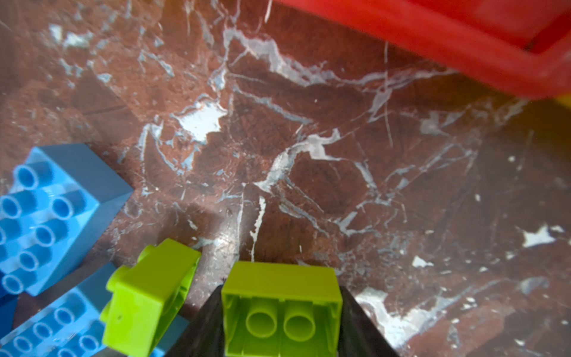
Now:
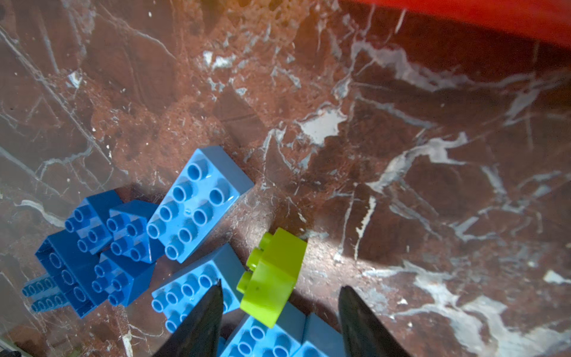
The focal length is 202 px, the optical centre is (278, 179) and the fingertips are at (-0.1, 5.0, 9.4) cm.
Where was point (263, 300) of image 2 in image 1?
[128, 330]
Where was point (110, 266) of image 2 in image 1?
out of view
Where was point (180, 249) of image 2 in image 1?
[26, 278]
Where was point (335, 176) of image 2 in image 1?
[222, 177]
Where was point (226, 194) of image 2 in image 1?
[78, 204]
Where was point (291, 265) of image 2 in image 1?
[159, 284]
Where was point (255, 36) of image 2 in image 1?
[114, 11]
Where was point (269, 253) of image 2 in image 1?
[132, 273]
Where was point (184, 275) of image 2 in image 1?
[42, 310]
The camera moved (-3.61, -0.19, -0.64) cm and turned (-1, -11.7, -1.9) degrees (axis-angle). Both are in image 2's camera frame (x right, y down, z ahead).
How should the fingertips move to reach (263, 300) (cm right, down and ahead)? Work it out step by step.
Same point in image 1: (128, 330)
Lens distortion: small
With the camera's turn undone = (128, 330) rotated by (1, 11.7, 1.9) degrees = (181, 304)
Parallax in x = 181 - 263 = -82 px
Pixels from centre = 181 - 278 = -97 px
Depth = (focal length · move right - pixels from centre · move ahead) / parallax = (202 · (-3.61) - (-97) · (-0.64)) / (-82) = (-729.22 - 62.08) / (-82) = -791.3 / (-82) = 9.6 cm
Right of the camera ≈ -0.7 cm
Down from the camera ≈ 5.4 cm
Offset = (right, down, depth) - fingertips = (-0.7, 5.4, 9.6) - (-0.1, 5.0, 9.4) = (-0.6, 0.4, 0.2) cm
Between the fingers? yes
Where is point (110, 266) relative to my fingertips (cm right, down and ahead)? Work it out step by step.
Same point in image 1: out of view, so can't triangulate
Depth by eye ≈ 14.7 cm
Right of the camera ≈ -12.2 cm
Down from the camera ≈ 5.9 cm
Offset = (right, down, depth) - fingertips = (-12.2, 5.9, 14.7) - (-0.1, 5.0, 9.4) = (-12.1, 0.9, 5.3) cm
Between the fingers? no
